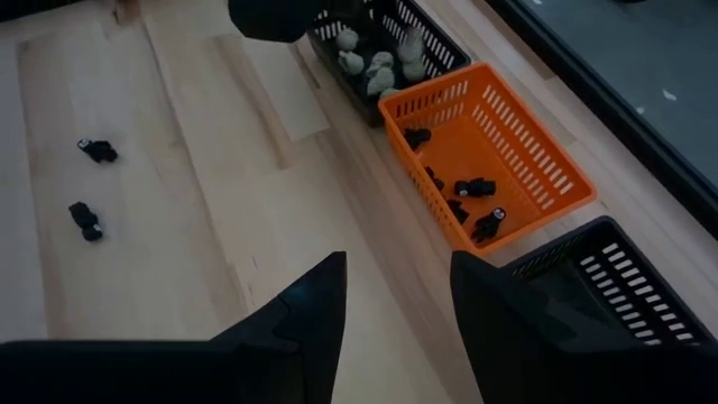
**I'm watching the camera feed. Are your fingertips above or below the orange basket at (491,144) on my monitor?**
Below

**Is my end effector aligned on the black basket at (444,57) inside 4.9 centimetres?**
No

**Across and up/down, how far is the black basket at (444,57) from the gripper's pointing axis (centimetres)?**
7.0 centimetres right / 6.5 centimetres up

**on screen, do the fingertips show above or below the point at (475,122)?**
Below

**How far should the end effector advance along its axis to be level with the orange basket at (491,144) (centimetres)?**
Approx. 25.3 centimetres

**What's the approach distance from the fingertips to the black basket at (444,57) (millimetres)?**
Approx. 290 millimetres

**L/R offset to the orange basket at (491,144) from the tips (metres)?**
0.114 metres right

